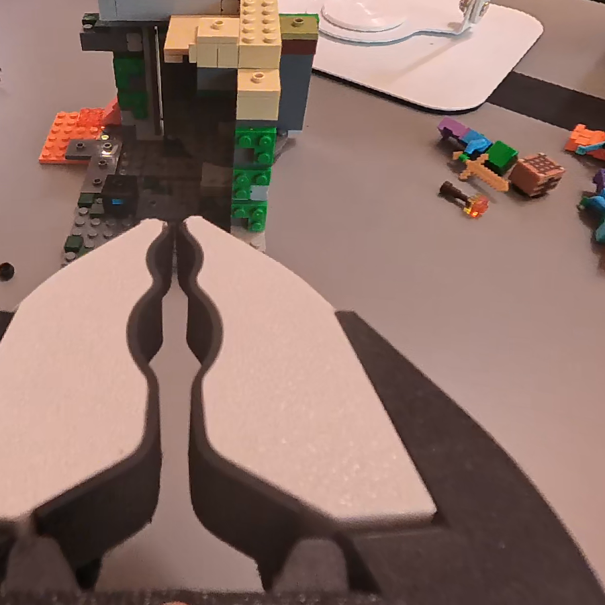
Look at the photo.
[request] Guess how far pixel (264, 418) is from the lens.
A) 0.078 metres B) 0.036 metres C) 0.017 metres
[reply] A) 0.078 metres
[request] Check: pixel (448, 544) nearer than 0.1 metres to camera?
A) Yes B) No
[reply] A) Yes
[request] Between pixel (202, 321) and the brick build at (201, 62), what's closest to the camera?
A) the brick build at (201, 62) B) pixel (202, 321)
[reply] B) pixel (202, 321)
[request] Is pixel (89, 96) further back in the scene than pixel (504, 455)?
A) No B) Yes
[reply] B) Yes
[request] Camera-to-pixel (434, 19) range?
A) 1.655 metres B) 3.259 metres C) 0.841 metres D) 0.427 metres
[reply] D) 0.427 metres
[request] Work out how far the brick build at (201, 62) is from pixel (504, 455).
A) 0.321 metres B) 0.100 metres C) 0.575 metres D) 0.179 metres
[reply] D) 0.179 metres
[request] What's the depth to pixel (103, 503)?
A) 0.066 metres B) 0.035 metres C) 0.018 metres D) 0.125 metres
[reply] A) 0.066 metres
